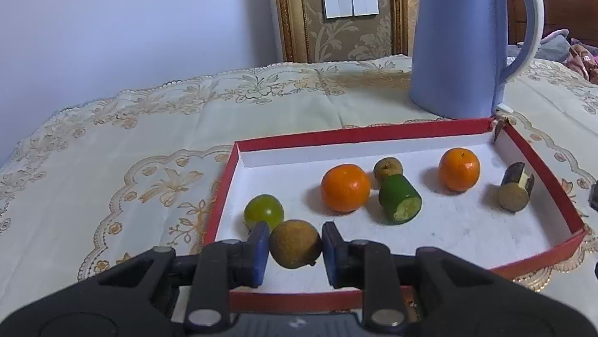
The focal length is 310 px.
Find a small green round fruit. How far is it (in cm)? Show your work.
Position in the image: (265, 207)
Edges: (244, 211), (283, 213)
Size in the image = √((283 - 244)² + (213 - 211)²) = 39 px
Real size ≈ 3.3 cm
Distance from the camera = focal length · real size / size in the image = 310 · 3.3 / 39 = 26.2 cm
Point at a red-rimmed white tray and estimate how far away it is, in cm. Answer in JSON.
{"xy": [468, 224], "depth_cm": 24.8}
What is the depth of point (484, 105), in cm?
38.9
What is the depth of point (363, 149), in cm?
34.4
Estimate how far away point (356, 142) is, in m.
0.34
